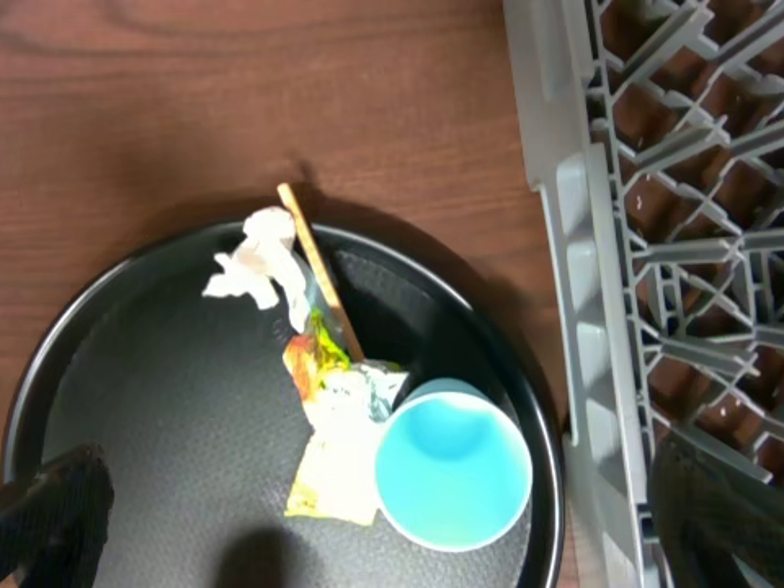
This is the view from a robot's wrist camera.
The gripper is, relative to the chopstick seen at (288, 196) in this image, on the right.
The chopstick seen at (288, 196) is the target; the vertical direction the light blue cup seen at (454, 464) needs to travel in the image is up.
Which way the chopstick seen at (288, 196) moves to reach the light blue cup seen at (454, 464), left or right in the image: right.
To reach the chopstick seen at (288, 196), the round black tray seen at (157, 381) would have to move horizontally in the image, toward the right.
Looking at the image, the chopstick seen at (288, 196) is positioned relative to the round black tray seen at (157, 381) in this vertical direction: up.
